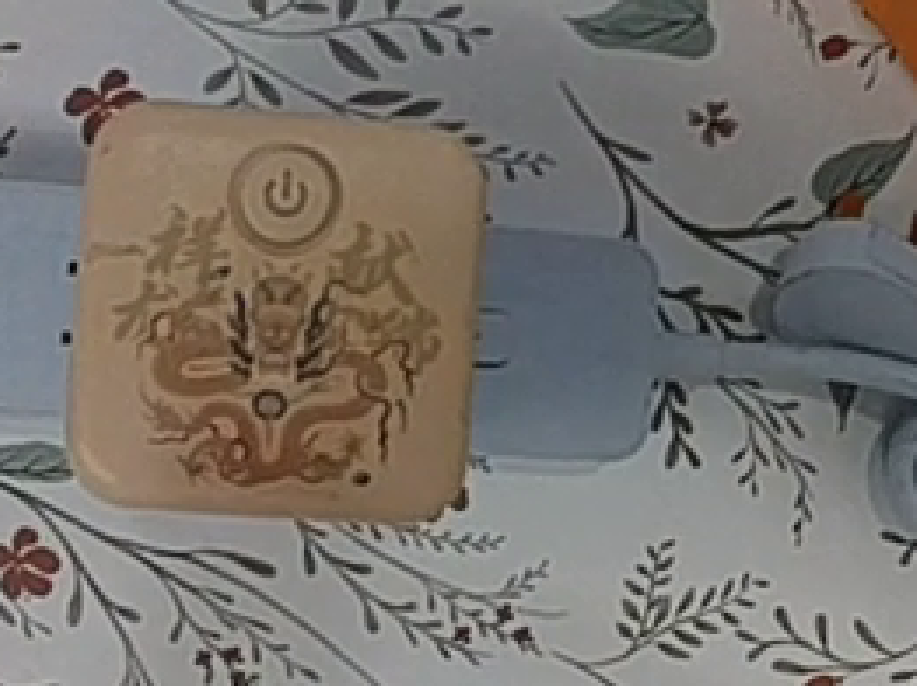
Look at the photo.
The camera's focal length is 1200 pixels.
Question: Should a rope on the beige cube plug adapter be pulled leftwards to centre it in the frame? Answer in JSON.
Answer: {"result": "no"}

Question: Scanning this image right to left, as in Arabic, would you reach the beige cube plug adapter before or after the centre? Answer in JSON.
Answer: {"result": "after"}

